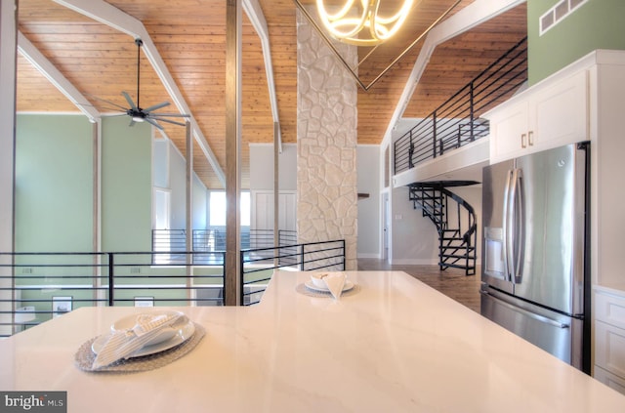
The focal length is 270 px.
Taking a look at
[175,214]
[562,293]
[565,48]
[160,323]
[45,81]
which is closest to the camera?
[160,323]

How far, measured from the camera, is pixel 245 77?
18.3 ft

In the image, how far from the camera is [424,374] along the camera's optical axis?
645mm

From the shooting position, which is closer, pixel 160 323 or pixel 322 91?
pixel 160 323

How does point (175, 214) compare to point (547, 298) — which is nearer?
point (547, 298)

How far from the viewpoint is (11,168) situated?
8.11ft

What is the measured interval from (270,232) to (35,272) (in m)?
5.19

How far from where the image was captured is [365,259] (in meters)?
7.59

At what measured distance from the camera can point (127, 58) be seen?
4.99 m

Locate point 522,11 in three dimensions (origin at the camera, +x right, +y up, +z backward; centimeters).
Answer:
(326, 302, -425)

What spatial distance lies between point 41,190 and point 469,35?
9.20m

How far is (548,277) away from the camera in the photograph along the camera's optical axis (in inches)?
72.7

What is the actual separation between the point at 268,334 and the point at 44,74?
6.96 meters

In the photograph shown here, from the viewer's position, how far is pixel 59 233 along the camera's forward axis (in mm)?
6074

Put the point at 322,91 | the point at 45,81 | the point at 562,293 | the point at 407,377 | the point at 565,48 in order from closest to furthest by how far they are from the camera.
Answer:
the point at 407,377, the point at 562,293, the point at 565,48, the point at 322,91, the point at 45,81

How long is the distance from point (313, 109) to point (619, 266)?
3552 millimetres

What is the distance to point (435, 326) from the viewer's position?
0.93 m

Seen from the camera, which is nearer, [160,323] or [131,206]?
[160,323]

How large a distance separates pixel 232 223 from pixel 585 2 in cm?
353

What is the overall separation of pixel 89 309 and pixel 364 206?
7.20 m

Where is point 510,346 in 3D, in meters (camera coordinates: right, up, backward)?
(0.57, -0.40, -0.79)

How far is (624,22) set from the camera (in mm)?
1954

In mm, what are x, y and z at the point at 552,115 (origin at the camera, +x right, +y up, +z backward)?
(1713, 649, -1960)
